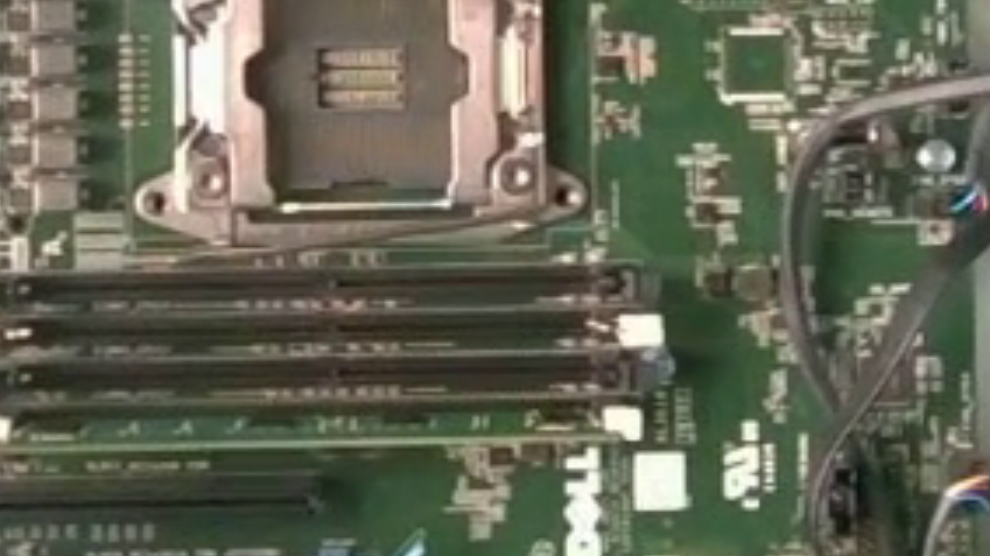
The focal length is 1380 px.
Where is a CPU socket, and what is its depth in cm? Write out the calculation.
Location: (362, 54)
Edge pixels: (177, 83), (544, 74)
Apparent size = sqrt((544 - 177)**2 + (83 - 74)**2) = 367 px
Real size ~ 8.4 cm
Distance = focal length * real size / apparent size = 1380 * 8.4 / 367 = 31.6 cm
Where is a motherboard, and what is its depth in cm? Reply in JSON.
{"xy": [274, 96], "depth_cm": 31.7}
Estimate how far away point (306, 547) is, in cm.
31.9
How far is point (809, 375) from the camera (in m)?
0.312
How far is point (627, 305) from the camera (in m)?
0.314
